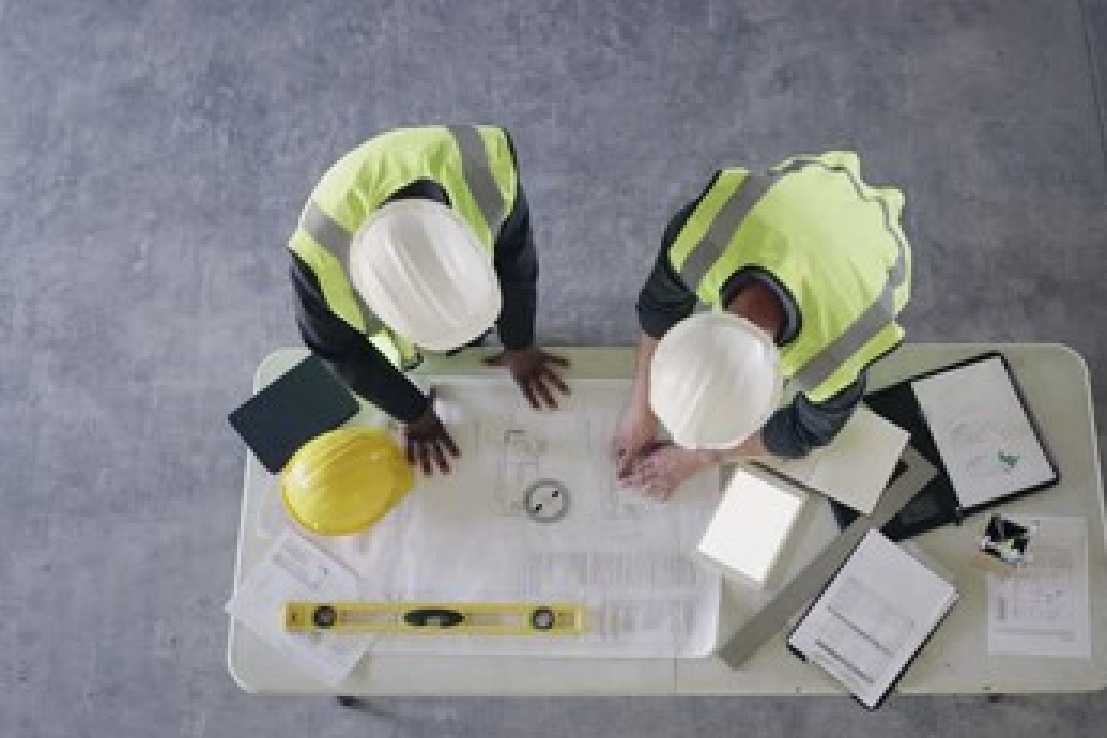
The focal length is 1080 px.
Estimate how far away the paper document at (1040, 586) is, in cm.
168.6
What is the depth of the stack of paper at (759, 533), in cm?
170.5
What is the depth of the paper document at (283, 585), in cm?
167.2
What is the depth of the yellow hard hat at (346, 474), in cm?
167.2
